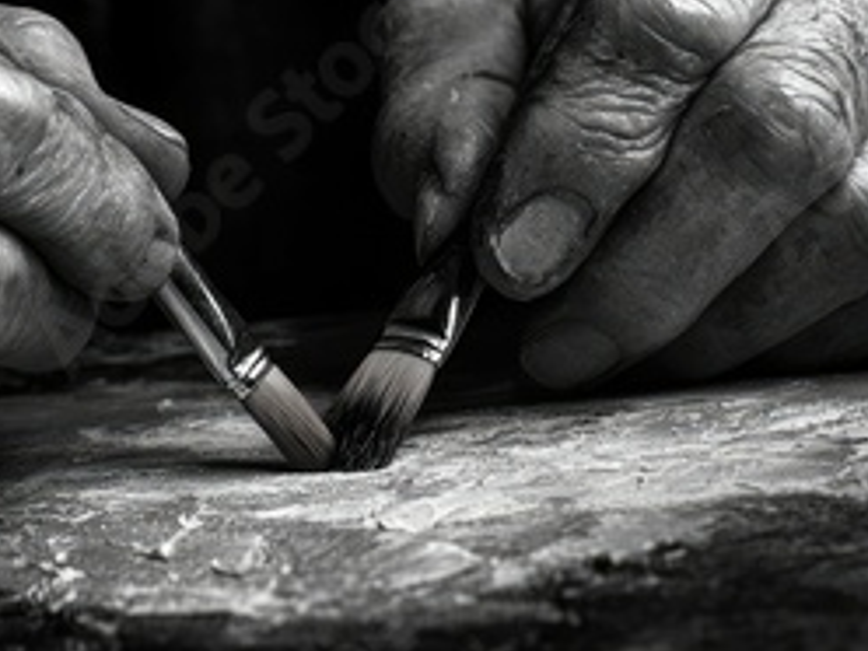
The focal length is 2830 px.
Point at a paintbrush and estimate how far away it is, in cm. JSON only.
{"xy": [404, 362], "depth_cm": 42.0}
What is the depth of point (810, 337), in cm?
45.2
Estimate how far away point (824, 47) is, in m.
0.437
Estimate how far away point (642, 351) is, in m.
0.439
